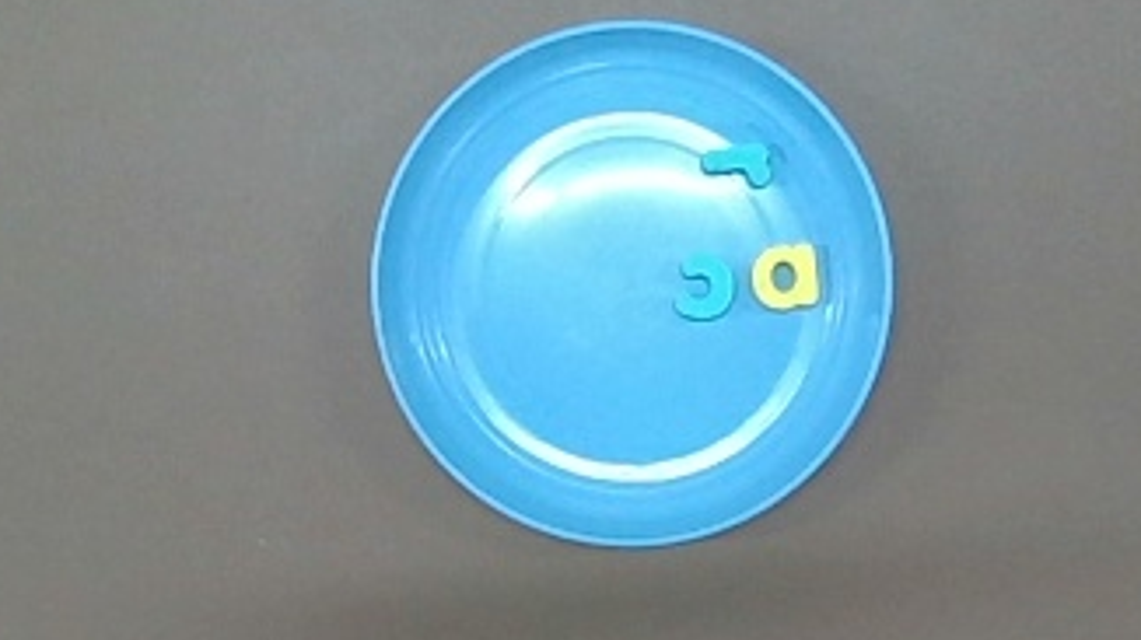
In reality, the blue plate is 7.8 inches wide.
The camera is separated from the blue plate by 21.0 inches.
